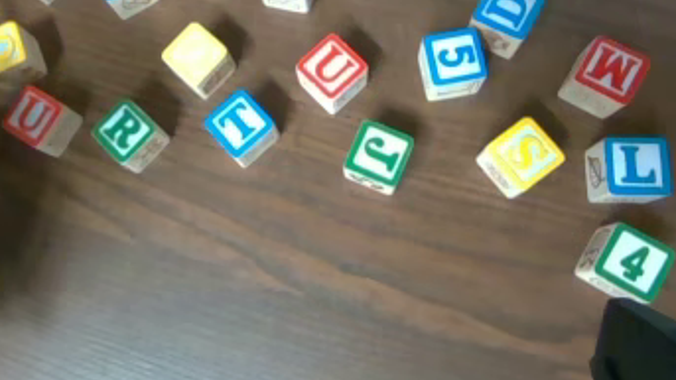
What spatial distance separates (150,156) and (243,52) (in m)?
0.087

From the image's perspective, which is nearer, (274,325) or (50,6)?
(274,325)

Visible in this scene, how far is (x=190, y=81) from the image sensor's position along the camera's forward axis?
1.189 feet

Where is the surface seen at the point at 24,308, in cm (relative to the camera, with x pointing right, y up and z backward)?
(-19.1, -7.3, -37.4)

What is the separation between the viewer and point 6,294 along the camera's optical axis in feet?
1.232

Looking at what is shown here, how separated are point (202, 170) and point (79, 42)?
12.3cm

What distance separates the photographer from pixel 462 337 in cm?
36.6

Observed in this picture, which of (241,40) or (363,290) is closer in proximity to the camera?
(363,290)

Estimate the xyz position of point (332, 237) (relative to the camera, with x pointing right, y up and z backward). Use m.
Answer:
(-0.005, -0.027, -0.376)

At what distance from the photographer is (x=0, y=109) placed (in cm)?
39.3

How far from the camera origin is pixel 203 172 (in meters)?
0.384

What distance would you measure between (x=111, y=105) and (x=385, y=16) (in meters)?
0.181

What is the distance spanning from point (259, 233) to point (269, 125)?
0.066 m

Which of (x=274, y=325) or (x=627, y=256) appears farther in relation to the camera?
(x=274, y=325)

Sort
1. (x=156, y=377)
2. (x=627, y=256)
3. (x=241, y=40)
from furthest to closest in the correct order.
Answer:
(x=241, y=40) > (x=156, y=377) > (x=627, y=256)

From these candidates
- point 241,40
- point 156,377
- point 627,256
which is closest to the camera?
point 627,256

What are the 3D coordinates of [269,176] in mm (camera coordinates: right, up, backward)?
(-42, 9, -382)

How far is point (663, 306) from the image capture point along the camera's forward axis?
367 mm

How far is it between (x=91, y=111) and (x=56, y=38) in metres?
0.059

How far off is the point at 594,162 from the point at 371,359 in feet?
0.526

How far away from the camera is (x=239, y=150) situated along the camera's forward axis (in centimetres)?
35.4

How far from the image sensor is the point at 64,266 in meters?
0.377

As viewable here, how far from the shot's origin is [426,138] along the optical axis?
1.257ft
